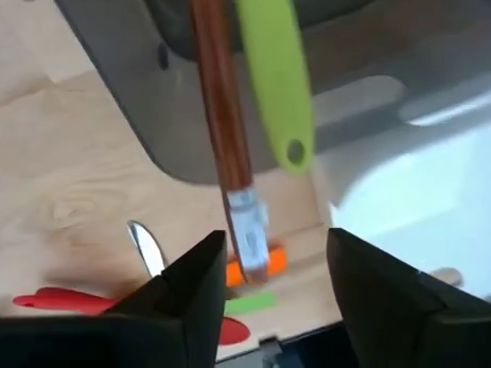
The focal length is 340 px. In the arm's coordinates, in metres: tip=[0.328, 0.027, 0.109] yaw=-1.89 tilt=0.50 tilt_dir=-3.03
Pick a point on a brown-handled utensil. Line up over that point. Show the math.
Brown-handled utensil: at (214, 103)
Where the gripper would land: (263, 208)
Offset right in the image ≈ -0.012 m
Offset up in the image ≈ 0.032 m
Image right, in the arm's axes = (cos(yaw), sin(yaw)) = (cos(-1.89), sin(-1.89)) = (-0.314, -0.949)
Image up, in the arm's axes = (-sin(yaw), cos(yaw)) = (0.949, -0.314)
Move = offset right × image right + offset up × image up = -0.012 × (-0.314, -0.949) + 0.032 × (0.949, -0.314) = (0.034, 0.001) m
Target = tip + move = (0.328, 0.027) + (0.034, 0.001) = (0.362, 0.028) m
Distance to move = √(0.034² + 0.001²) = 0.034 m
Lined up before the move (within 0.02 m)? 0.034 ≥ 0.02, so no
